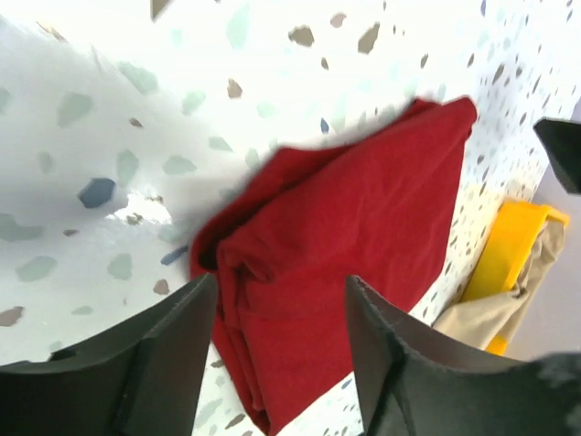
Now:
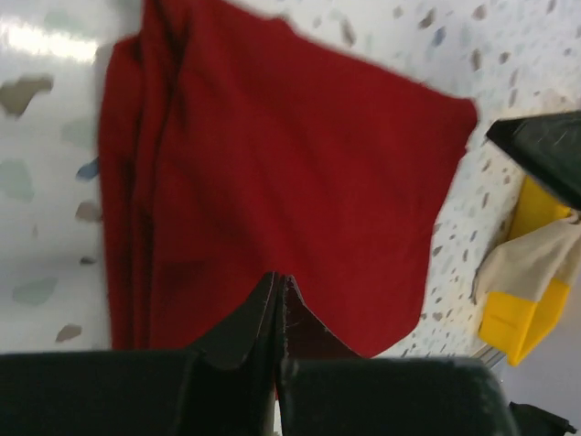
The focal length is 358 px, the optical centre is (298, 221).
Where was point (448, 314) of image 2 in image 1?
hidden
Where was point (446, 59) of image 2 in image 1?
hidden
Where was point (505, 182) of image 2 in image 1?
[467, 254]
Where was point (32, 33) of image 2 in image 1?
[157, 171]
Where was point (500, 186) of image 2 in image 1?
[462, 256]
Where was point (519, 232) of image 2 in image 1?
[471, 296]
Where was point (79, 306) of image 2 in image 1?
hidden
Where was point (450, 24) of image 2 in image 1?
hidden
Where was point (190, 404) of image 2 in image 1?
on the gripper
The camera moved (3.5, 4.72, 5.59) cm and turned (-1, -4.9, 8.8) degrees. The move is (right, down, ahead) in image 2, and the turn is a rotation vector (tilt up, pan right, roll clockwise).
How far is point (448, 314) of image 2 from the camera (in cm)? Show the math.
In image 1: hidden, so can't triangulate
Estimated depth ≈ 45.7 cm
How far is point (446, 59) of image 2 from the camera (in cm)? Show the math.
In image 1: hidden, so can't triangulate
Estimated depth ≈ 29.1 cm
